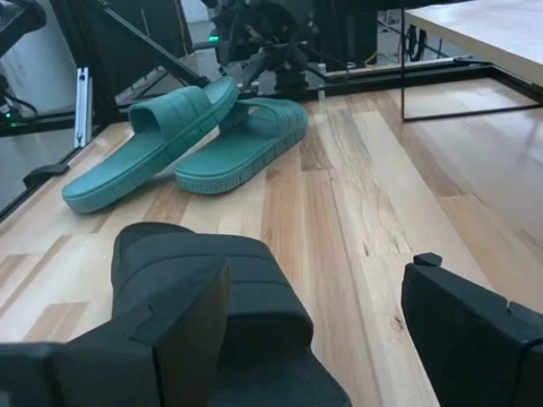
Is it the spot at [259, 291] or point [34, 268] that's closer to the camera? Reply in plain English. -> Between the spot at [259, 291] and point [34, 268], the one that comes first in depth is the spot at [259, 291].
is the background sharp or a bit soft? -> a bit soft
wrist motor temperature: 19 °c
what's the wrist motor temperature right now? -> 19 °c
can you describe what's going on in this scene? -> a pair of green slides sits on a light wooden tabletop, one resting partly on the other, with a black slide up close near the dark gripper fingers. behind them there's a black metal frame along with some dark equipment and cables.
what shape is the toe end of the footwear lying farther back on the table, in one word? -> rounded
